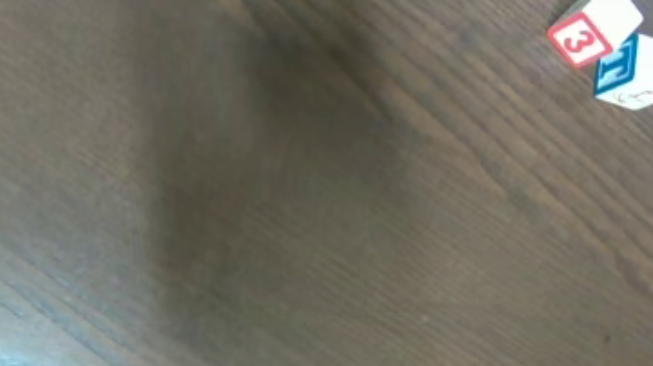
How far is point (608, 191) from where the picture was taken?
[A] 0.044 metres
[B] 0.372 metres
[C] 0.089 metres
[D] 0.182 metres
[B] 0.372 metres
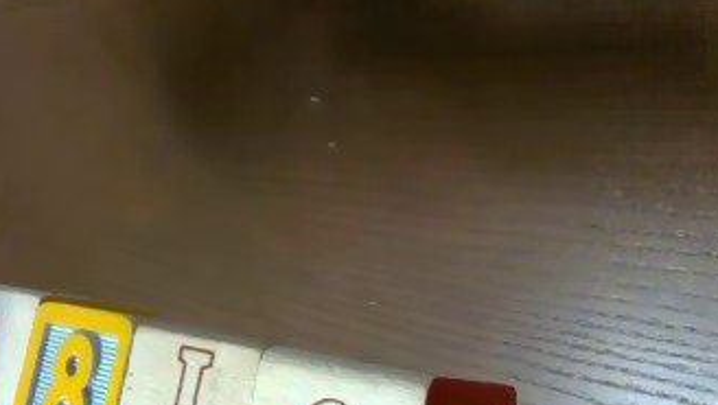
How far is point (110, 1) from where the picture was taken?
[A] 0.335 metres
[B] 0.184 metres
[A] 0.335 metres
